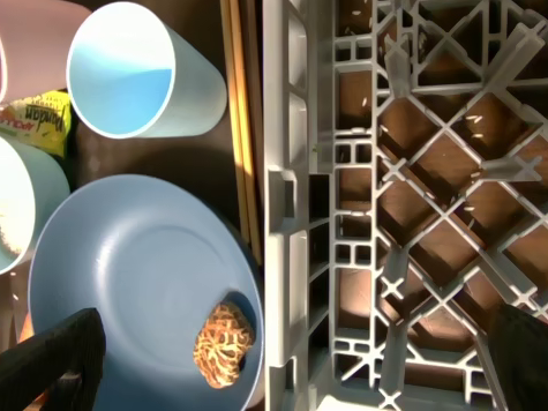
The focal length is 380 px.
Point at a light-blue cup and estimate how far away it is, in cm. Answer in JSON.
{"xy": [145, 86], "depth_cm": 26.5}
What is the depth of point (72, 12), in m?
0.260
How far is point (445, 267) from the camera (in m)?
0.246
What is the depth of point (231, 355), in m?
0.267
